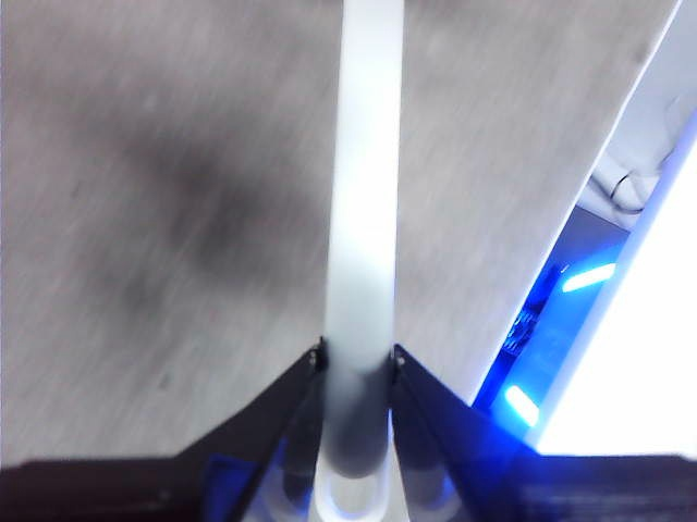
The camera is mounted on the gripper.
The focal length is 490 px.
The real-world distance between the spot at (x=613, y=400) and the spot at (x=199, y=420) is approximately 22.6 centimetres.
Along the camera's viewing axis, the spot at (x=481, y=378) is 26.9 centimetres out.
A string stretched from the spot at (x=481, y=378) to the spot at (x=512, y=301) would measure 4.5 centimetres.
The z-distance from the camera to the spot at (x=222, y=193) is 28.2 centimetres.
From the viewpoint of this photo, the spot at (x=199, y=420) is 27.1 centimetres away.
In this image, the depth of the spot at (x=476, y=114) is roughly 27.9 centimetres.
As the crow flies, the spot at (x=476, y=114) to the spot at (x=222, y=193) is 15.0 centimetres.
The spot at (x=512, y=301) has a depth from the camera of 27.0 centimetres.
